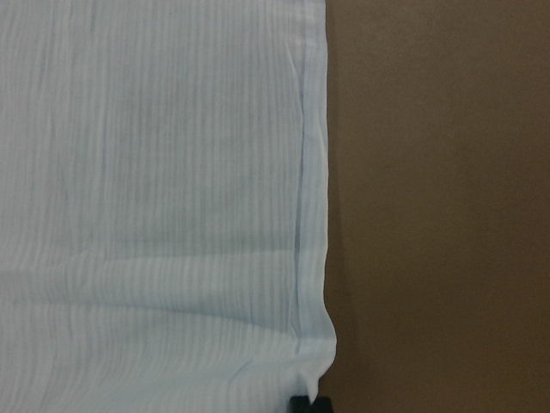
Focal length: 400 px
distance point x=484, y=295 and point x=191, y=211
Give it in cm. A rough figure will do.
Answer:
16
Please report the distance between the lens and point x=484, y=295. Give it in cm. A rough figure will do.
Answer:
21
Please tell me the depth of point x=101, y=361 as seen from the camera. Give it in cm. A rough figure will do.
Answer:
22
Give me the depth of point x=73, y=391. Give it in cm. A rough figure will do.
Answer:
22
